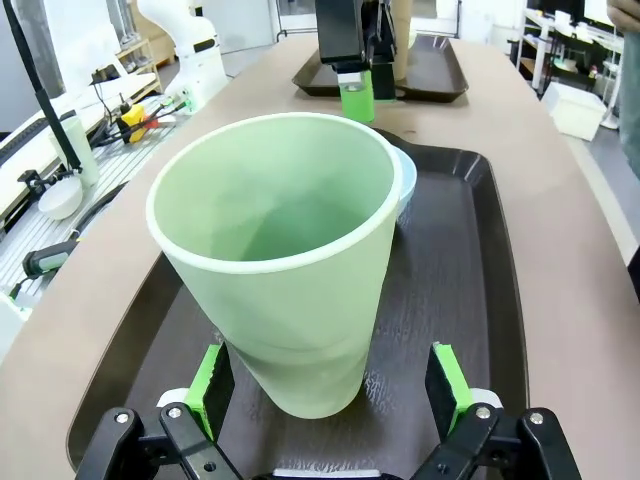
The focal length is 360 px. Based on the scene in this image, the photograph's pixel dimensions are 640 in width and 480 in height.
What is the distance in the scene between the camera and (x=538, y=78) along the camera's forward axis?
2.32 metres

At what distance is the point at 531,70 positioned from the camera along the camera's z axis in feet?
8.20

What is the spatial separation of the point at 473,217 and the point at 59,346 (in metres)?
0.41

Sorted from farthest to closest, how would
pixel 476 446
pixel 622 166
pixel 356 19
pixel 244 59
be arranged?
pixel 244 59 → pixel 622 166 → pixel 356 19 → pixel 476 446

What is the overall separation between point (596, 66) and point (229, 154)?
325.3 cm

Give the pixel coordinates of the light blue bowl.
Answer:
(405,184)

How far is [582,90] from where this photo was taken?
80.89 inches

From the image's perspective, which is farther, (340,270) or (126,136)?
(126,136)

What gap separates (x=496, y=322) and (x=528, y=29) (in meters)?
3.53

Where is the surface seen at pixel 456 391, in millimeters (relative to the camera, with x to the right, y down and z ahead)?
(42, 43, 102)

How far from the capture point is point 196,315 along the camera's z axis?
276 mm

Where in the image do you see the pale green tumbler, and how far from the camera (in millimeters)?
(291,271), 88 millimeters

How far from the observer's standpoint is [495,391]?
0.691ft

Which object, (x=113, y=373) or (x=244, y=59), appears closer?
(x=113, y=373)

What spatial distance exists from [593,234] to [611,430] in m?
0.21

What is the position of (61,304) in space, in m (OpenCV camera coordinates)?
(-0.264, 0.051, 0.300)

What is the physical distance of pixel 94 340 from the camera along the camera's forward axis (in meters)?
0.27

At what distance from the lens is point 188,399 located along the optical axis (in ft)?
0.33

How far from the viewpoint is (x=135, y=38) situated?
2.73 m
